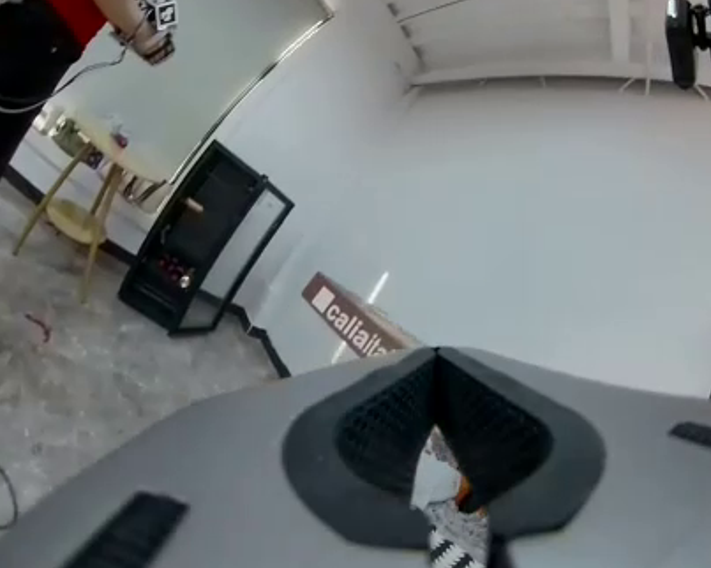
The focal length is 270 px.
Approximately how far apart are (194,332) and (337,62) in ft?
7.365

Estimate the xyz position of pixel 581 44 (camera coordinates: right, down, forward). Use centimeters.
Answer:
(136.2, -149.1, 83.4)

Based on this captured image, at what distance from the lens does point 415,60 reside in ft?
6.422

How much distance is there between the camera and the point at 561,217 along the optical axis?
96.2cm

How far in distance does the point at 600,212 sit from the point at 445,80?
5.971 feet

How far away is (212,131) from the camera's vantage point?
66.83 inches

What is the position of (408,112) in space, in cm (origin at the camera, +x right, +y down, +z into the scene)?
(43.2, -161.1, 213.3)

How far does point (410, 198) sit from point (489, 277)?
822 millimetres

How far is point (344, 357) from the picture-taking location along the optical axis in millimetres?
1579

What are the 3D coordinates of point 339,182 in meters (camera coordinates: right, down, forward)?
(-0.165, -0.869, 2.243)

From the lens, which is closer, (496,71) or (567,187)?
(567,187)

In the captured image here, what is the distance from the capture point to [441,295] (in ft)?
4.242

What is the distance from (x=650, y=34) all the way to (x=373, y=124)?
7.324ft

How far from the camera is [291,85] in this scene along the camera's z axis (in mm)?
1722

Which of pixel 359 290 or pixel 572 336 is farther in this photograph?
pixel 359 290

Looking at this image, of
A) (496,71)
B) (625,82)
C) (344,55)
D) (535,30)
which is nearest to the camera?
(625,82)

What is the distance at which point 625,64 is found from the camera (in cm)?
63.5

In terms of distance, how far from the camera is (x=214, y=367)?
1.535 meters

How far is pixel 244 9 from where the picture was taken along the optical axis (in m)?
1.357

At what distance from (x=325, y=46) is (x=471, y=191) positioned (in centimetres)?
170.6

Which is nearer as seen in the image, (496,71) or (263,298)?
(496,71)

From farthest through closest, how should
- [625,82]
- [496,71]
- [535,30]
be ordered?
[496,71] > [535,30] > [625,82]

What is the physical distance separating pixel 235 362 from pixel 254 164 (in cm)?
135.1
